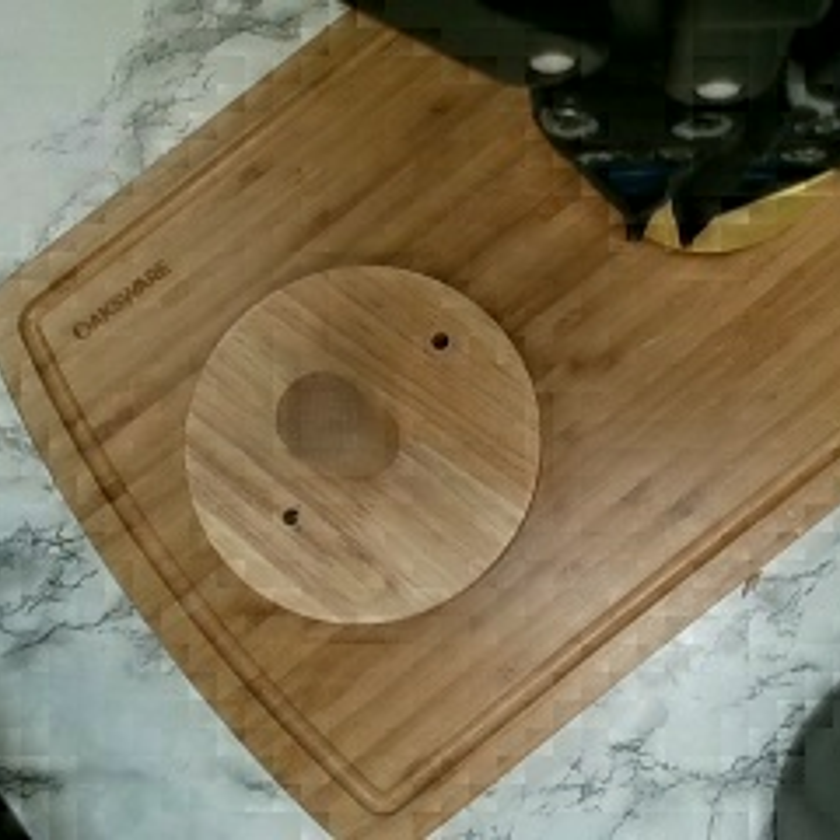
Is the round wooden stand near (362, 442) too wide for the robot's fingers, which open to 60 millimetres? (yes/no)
Yes
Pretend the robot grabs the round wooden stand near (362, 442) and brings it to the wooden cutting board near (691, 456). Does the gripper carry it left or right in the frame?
right
